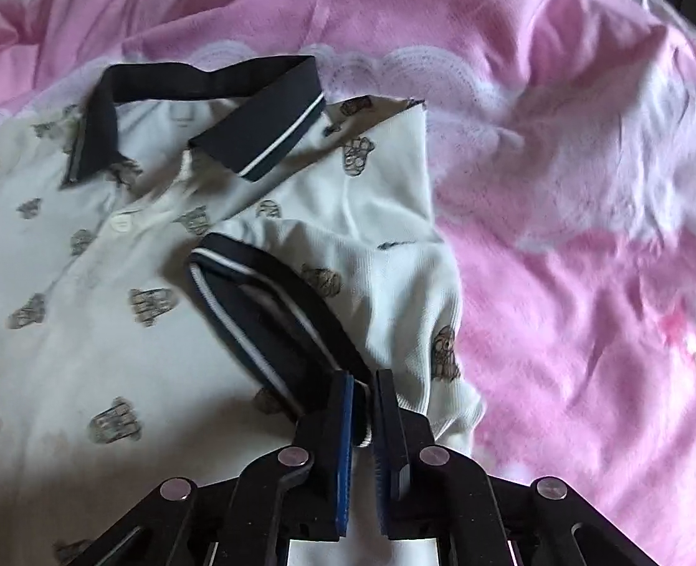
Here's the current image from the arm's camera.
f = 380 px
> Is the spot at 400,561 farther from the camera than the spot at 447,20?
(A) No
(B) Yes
A
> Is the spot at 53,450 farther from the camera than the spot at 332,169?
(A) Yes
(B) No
B
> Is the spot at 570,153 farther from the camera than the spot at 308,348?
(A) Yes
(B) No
A
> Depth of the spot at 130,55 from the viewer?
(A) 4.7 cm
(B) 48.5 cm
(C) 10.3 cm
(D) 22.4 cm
D
